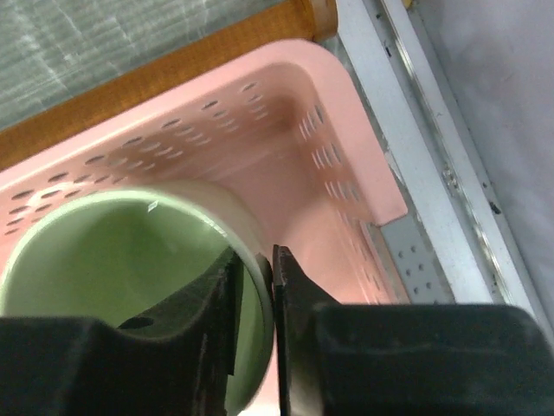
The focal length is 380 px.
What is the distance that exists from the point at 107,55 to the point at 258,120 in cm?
9.2

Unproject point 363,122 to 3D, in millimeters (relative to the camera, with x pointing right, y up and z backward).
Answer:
(27, 26, -115)

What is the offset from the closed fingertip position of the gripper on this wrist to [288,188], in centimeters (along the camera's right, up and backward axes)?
(1.3, 2.8, -5.0)

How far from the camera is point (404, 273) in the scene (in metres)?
0.121

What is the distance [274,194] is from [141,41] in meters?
0.106

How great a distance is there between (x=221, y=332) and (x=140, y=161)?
0.321 feet

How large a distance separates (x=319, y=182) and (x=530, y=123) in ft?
0.343

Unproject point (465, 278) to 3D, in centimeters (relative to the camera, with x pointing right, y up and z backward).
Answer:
(11.0, -4.1, -22.0)

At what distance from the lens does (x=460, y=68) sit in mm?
211

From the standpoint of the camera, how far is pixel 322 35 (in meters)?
0.170

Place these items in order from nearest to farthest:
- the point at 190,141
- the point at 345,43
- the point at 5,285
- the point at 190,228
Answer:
the point at 5,285
the point at 190,141
the point at 190,228
the point at 345,43

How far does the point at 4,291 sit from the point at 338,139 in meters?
0.112

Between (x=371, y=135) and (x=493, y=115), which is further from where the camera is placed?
(x=493, y=115)

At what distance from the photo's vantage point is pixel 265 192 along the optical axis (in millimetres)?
199

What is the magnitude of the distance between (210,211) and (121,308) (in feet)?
0.298

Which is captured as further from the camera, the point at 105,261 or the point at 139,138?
the point at 105,261

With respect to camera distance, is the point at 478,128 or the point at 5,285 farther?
the point at 478,128

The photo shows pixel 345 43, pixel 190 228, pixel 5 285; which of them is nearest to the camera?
pixel 5 285

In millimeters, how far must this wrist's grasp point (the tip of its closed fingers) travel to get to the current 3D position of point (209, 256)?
49

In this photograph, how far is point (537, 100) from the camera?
0.168 m

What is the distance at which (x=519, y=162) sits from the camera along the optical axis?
0.658ft

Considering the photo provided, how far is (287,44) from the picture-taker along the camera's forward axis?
11.4 cm

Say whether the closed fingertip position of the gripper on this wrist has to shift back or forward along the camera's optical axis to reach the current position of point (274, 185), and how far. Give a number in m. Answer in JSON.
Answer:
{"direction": "forward", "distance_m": 0.050}

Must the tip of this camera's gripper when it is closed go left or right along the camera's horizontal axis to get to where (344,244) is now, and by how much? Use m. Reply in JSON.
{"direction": "right", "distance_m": 0.042}

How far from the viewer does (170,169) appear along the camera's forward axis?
7.49 inches

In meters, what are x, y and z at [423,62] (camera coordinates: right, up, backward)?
(0.084, 0.083, -0.214)

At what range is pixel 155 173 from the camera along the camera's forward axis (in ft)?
0.612
